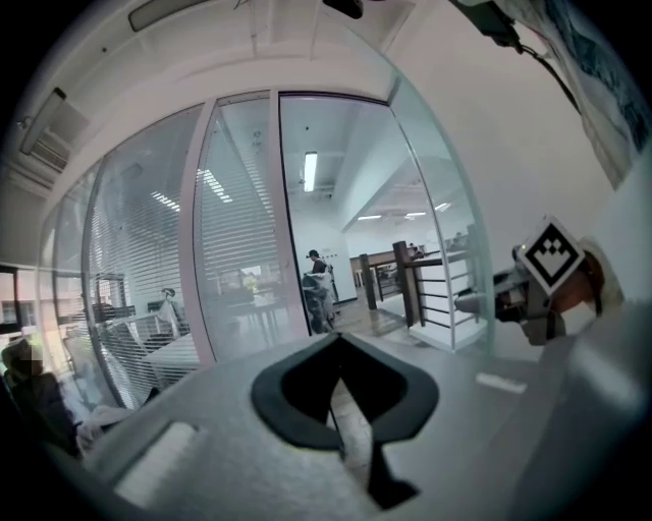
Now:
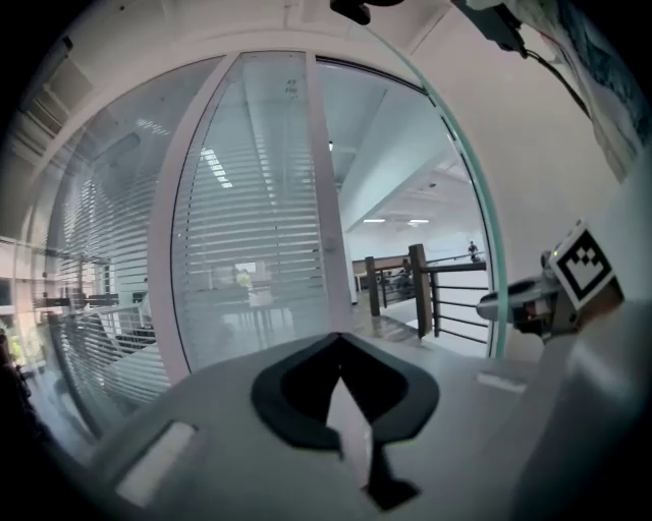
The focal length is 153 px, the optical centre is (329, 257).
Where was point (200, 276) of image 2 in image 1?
[212, 282]
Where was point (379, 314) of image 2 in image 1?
[376, 308]
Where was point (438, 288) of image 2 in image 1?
[422, 281]
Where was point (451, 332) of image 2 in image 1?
[436, 322]
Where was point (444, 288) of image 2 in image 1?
[427, 281]
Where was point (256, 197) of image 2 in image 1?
[240, 237]
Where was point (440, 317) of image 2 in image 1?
[425, 309]
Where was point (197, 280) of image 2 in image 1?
[210, 286]
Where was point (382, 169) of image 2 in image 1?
[368, 171]
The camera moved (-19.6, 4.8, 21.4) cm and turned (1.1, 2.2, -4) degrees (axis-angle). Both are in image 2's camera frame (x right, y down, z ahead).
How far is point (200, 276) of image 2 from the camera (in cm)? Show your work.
Match in image 1: (212, 282)
Lens distortion: too large to triangulate
Depth by eye ≈ 28.0 cm
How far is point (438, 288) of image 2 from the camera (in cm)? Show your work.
Match in image 1: (422, 281)
Lens distortion: too large to triangulate
Depth by eye ≈ 148.1 cm
